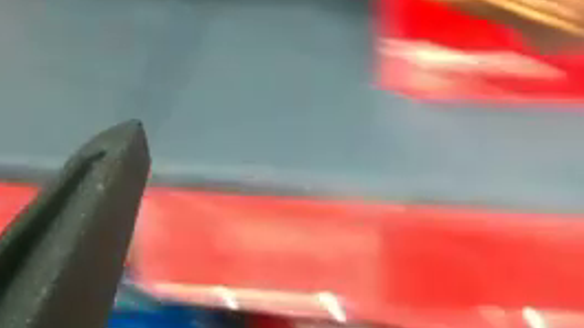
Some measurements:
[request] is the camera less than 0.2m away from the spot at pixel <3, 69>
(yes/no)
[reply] No.
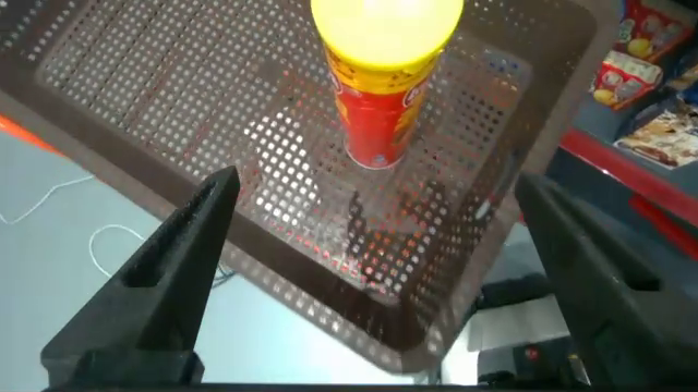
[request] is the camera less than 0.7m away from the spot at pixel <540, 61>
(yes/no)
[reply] Yes.
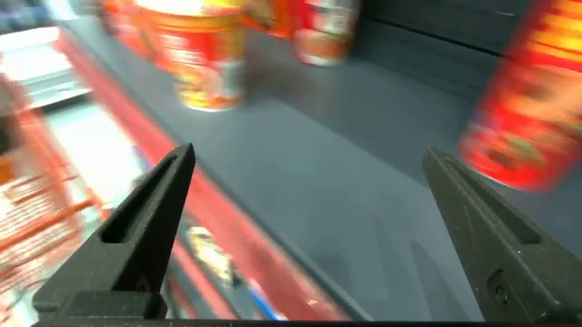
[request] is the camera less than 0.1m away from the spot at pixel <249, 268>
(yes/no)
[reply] No.
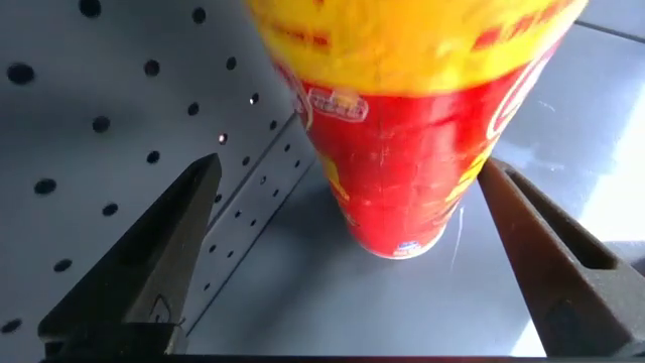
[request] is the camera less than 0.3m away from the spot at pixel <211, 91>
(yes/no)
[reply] Yes.
